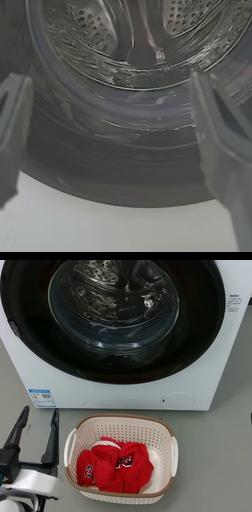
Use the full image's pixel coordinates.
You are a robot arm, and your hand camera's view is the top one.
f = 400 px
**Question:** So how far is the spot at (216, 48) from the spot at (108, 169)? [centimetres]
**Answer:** I get 20.5 centimetres.

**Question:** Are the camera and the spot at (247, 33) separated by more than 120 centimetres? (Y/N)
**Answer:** N

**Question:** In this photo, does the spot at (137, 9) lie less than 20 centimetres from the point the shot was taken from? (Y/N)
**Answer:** N

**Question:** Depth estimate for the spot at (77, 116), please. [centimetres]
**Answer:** It's roughly 49.1 centimetres from the lens.

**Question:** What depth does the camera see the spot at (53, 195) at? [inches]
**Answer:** Maybe 21.9 inches.

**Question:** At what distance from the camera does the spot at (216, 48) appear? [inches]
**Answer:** About 20.4 inches from the camera.

